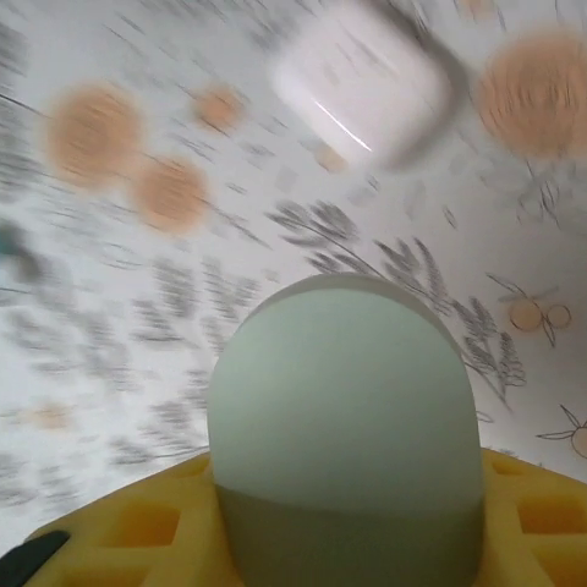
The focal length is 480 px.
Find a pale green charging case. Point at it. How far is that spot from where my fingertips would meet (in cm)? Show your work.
Where the fingertips would meet: at (350, 475), depth ≈ 9.3 cm
Pale green charging case: at (343, 415), depth ≈ 6.8 cm
Ahead = object depth − fingertip depth = 6.8 − 9.3 = -2.5 cm
Right of the fingertips ≈ -0.1 cm
Down from the fingertips ≈ -1.8 cm
Total distance = √(ahead² + right² + down²) = √((-2.5)² + (-0.1)² + (-1.8)²) = 3.1 cm
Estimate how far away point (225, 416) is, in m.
0.071
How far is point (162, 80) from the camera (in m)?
0.187
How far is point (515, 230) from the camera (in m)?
0.168
